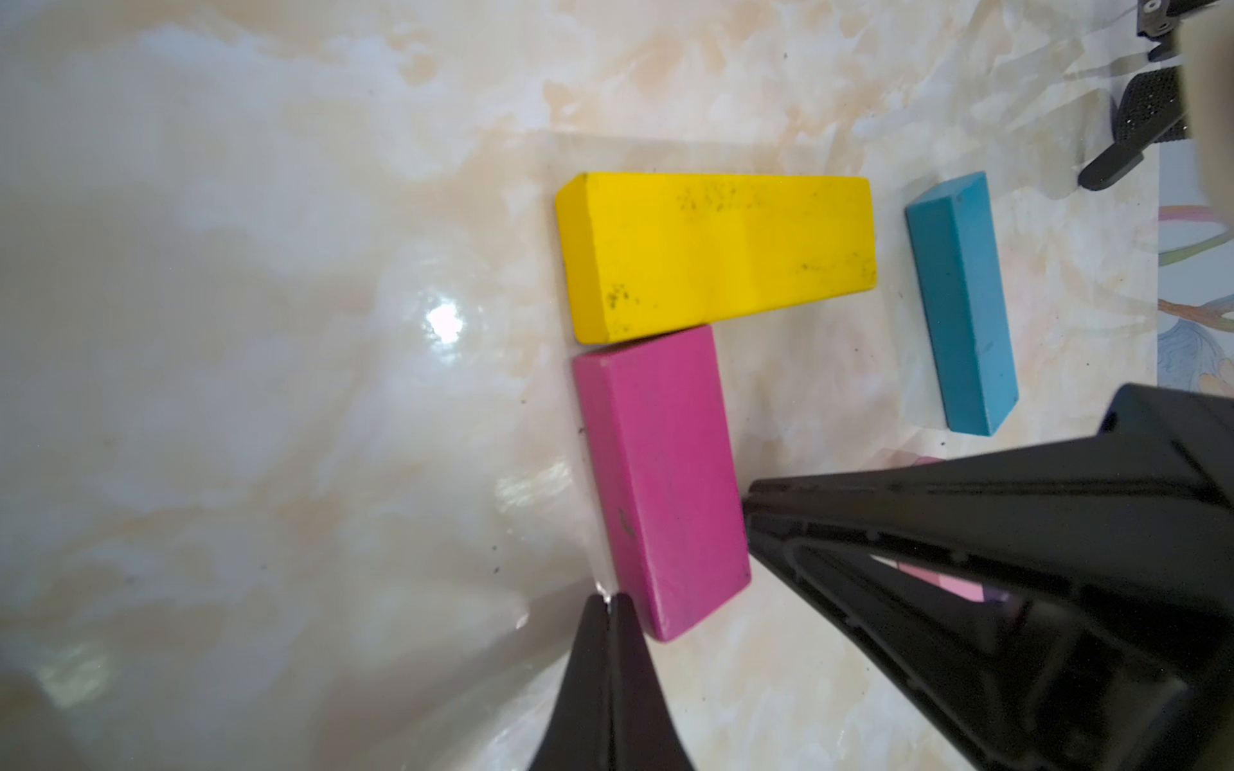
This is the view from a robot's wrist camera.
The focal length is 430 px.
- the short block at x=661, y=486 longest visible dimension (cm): 5.9
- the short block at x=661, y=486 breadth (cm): 3.1
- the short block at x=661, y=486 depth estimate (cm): 8.8
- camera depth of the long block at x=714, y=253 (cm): 9.2
